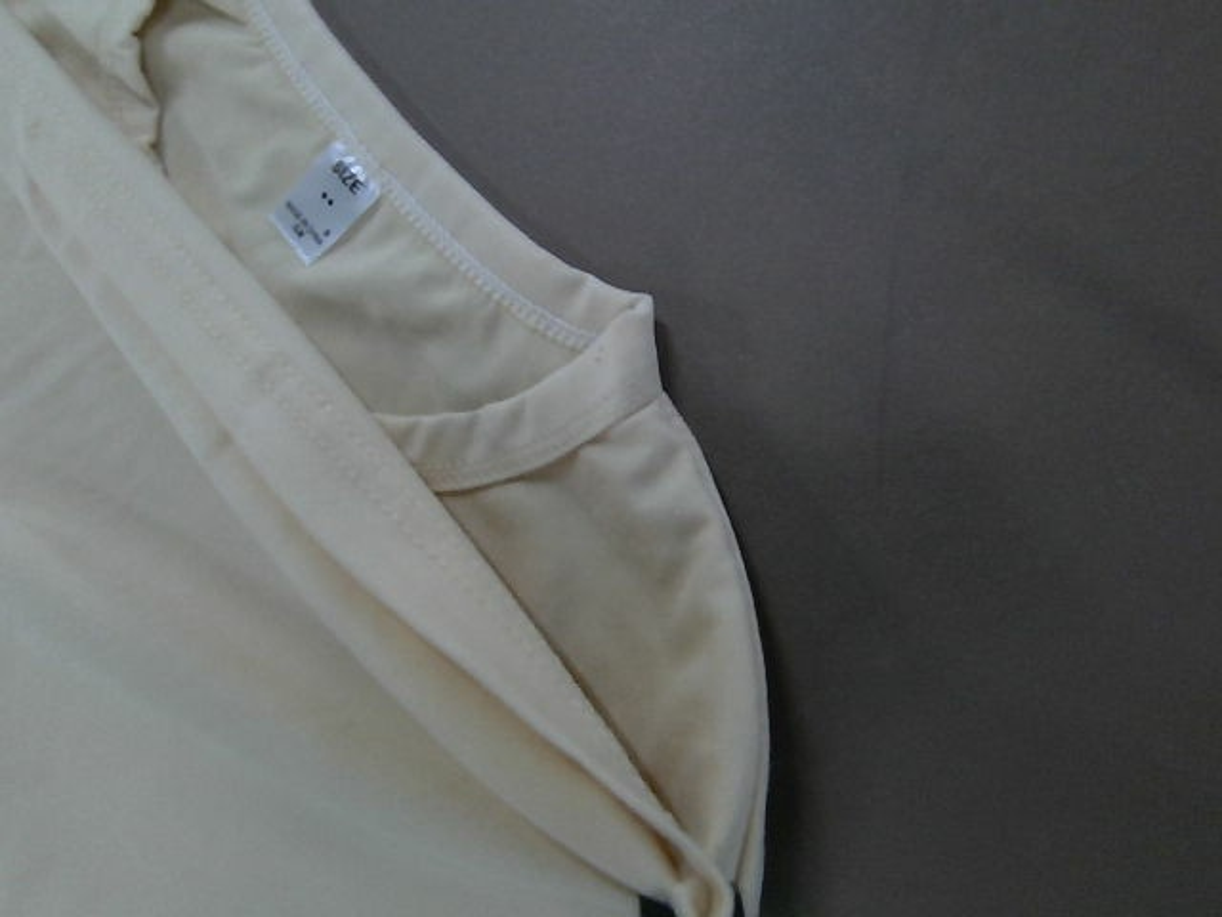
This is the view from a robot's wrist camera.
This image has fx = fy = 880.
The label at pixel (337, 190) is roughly 2.6 cm across.
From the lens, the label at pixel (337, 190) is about 21.6 cm away.
